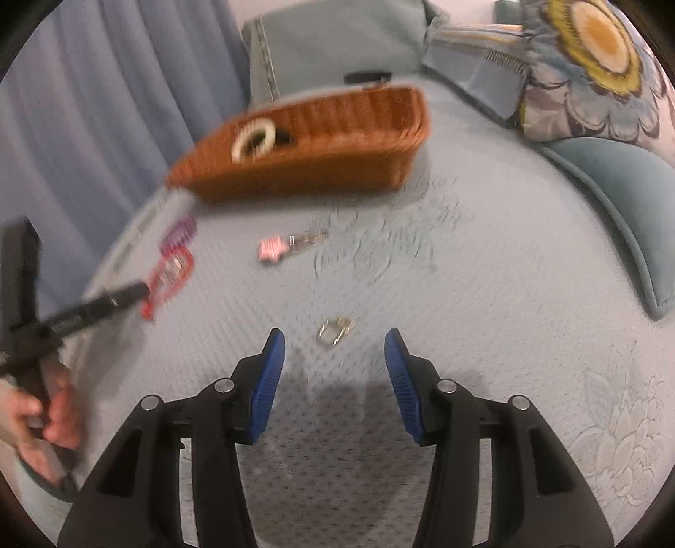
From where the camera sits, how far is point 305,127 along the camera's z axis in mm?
321

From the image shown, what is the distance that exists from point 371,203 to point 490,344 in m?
0.148

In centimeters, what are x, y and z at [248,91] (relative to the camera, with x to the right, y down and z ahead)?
(-40.3, -84.0, 92.8)

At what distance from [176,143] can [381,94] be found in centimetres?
66.5

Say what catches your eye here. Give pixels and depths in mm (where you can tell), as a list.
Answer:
- teal cushion [612, 197]
- pink star clip [272, 249]: 190 mm

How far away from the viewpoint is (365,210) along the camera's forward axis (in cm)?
21.2

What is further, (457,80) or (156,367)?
(457,80)

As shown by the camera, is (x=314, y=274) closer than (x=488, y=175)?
Yes

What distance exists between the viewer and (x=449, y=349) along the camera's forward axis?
4.93 inches

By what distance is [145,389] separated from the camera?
147 millimetres

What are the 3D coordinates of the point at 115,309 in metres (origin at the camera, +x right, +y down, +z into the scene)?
(-0.187, 0.030, 0.160)

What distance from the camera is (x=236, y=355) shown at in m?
0.152

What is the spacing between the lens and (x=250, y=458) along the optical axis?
108 millimetres

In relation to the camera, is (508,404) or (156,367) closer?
(508,404)

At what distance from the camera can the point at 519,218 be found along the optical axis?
177mm

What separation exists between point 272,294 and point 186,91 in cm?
85.7

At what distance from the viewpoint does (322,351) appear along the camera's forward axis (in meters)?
0.142

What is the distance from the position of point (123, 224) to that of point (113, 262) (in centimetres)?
23.4
